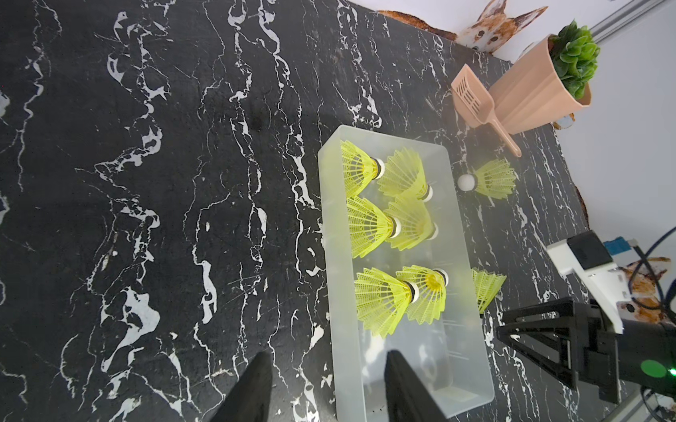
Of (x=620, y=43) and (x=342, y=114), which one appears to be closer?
(x=342, y=114)

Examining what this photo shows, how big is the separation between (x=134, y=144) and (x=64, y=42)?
4.16 inches

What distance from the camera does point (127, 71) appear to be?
10.09 inches

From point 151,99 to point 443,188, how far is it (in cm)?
35.1

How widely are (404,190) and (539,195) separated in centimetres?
41.4

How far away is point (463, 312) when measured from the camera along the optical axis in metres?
0.336

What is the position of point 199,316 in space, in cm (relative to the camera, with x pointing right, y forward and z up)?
(-12.4, 23.4, -8.8)

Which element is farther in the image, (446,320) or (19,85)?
(446,320)

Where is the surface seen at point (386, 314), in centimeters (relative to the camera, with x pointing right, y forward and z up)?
(4.9, 28.1, -10.2)

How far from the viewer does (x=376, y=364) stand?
301 millimetres

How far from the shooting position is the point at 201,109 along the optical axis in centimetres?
28.2

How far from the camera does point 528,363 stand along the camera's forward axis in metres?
0.424

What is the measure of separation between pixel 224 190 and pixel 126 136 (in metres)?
0.096

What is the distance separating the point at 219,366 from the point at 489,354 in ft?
1.199

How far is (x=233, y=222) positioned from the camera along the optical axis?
26.8 cm

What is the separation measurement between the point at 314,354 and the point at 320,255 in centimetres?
9.6

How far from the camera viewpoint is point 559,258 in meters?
0.290

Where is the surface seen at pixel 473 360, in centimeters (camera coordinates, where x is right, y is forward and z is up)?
(15.9, 31.8, -16.4)

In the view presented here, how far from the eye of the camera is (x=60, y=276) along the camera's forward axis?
0.198 metres

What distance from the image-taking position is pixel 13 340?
17.8cm

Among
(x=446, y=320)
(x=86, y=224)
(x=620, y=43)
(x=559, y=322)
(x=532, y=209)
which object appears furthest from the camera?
(x=620, y=43)

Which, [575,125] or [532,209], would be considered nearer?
[532,209]

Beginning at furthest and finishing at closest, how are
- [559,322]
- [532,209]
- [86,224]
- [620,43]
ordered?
1. [620,43]
2. [532,209]
3. [559,322]
4. [86,224]
